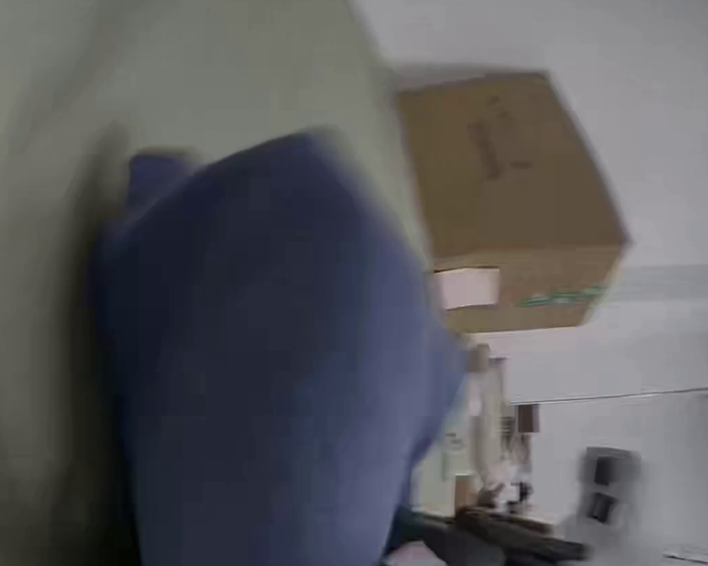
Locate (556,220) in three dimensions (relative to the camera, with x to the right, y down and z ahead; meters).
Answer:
(0.466, -0.161, 0.837)

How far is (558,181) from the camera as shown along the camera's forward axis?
87.8 centimetres

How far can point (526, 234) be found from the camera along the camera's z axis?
2.767ft

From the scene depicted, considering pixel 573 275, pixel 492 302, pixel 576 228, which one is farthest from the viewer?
pixel 492 302

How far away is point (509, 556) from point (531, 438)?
3096mm

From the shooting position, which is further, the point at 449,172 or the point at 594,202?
the point at 449,172

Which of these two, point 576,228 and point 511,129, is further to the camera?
point 511,129

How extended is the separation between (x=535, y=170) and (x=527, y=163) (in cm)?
3.0

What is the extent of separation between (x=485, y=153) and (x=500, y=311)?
0.443 meters

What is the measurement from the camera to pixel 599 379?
2.573m

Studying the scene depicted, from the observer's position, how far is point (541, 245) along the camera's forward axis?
823 mm

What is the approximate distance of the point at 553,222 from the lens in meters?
0.837

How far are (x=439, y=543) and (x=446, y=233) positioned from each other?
823 millimetres

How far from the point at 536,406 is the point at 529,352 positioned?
0.431 m

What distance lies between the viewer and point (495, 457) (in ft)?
4.006

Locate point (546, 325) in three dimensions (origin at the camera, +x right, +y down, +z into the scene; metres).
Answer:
(0.646, 0.110, 1.213)

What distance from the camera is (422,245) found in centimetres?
86.8

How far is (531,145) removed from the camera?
37.07 inches

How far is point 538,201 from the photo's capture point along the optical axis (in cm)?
86.9

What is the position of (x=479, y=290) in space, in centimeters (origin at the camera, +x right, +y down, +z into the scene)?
(32.4, 0.8, 99.0)

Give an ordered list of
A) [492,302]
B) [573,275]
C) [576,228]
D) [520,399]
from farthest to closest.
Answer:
1. [520,399]
2. [492,302]
3. [573,275]
4. [576,228]

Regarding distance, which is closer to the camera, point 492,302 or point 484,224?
point 484,224

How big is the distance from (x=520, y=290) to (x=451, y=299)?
0.190 meters
